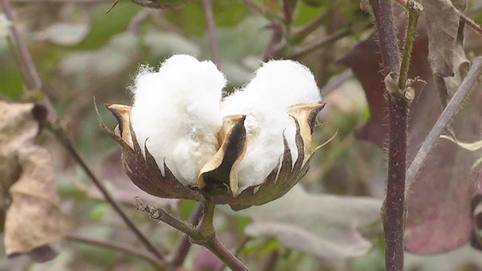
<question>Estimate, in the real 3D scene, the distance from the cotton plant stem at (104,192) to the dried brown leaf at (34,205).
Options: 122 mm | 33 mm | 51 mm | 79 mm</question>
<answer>51 mm</answer>
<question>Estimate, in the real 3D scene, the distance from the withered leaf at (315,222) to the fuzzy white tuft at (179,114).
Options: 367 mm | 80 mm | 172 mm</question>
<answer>172 mm</answer>
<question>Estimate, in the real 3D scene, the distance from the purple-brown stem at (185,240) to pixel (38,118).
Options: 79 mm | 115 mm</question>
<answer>79 mm</answer>
